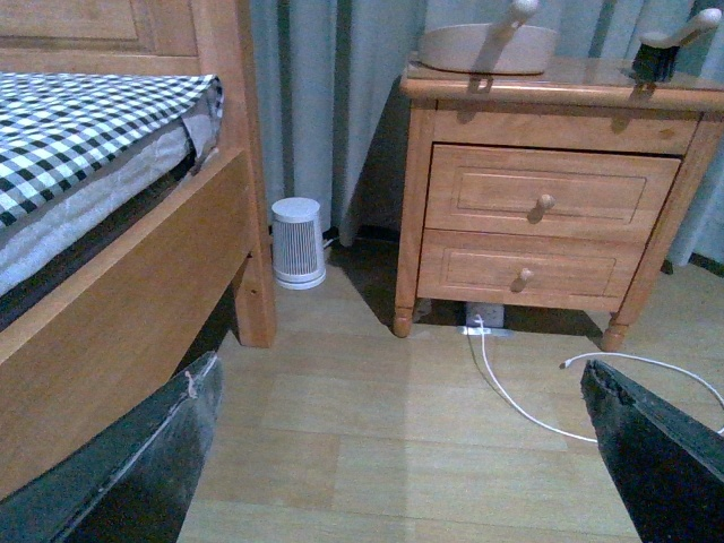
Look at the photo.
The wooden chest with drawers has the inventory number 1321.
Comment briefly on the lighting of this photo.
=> Soft, fairly even indoor lighting
What's the distance between the gripper's fingertips and the checked mattress at (x=79, y=125)? Use centimetres. Number only.
=> 40.2
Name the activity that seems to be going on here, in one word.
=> Navigation
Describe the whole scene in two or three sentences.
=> A bedroom with a light wood floor has a wooden bed frame with a checked cover on the left and a wooden chest with drawers on the right. A white cylindrical object stands on the floor between them in front of blue-grey curtains, and a white cable runs across the floor. Dark gripper fingers show at the lower left and right edges.
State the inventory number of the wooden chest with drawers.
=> 1321
